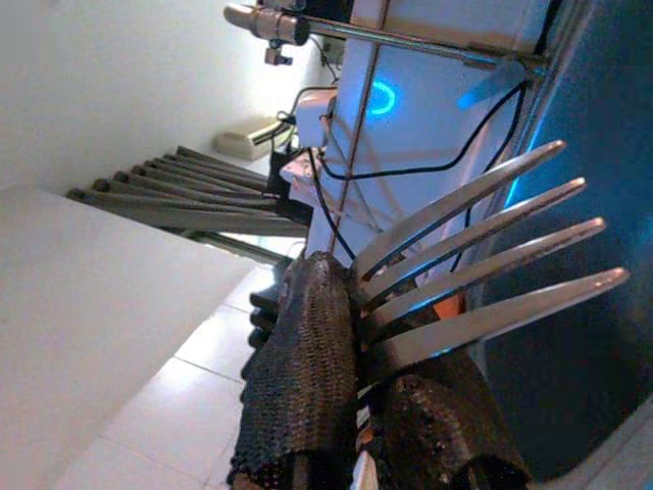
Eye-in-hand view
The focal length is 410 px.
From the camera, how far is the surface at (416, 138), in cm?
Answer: 55.8 cm.
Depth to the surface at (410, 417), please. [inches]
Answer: 2.4 in.
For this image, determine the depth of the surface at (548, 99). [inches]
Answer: 16.1 in.
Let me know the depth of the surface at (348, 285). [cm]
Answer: 8.2 cm.
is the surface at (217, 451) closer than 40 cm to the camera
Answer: Nope.
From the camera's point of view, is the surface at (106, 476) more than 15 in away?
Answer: Yep.
